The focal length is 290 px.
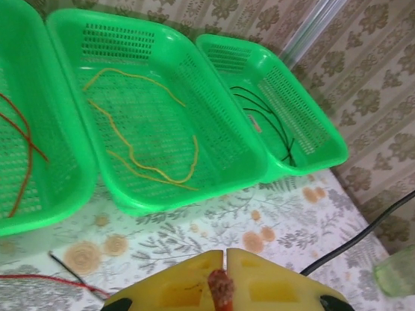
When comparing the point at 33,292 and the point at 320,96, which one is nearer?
the point at 33,292

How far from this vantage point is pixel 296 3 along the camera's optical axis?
2.343 ft

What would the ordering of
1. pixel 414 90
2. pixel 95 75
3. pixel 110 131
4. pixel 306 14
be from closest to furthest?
pixel 110 131, pixel 95 75, pixel 414 90, pixel 306 14

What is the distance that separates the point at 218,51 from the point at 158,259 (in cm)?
48.6

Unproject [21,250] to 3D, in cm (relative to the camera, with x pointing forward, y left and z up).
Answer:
(33.0, 20.7, -10.6)

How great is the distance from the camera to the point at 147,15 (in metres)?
0.58

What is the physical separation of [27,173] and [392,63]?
74.1 cm

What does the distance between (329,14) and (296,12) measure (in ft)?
0.30

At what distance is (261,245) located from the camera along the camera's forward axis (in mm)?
485

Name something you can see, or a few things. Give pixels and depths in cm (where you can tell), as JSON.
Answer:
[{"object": "table", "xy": [39, 278], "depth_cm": 32.1}, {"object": "red cable", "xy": [222, 292]}]

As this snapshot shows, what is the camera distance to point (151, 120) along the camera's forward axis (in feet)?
1.76

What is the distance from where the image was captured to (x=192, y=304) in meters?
0.07

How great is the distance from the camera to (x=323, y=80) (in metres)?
0.79

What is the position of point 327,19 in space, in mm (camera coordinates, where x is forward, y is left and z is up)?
(755, -318, 360)

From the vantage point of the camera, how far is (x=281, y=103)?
0.74 metres

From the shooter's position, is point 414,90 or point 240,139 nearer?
point 240,139

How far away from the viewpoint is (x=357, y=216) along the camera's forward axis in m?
0.66

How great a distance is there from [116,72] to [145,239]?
337mm
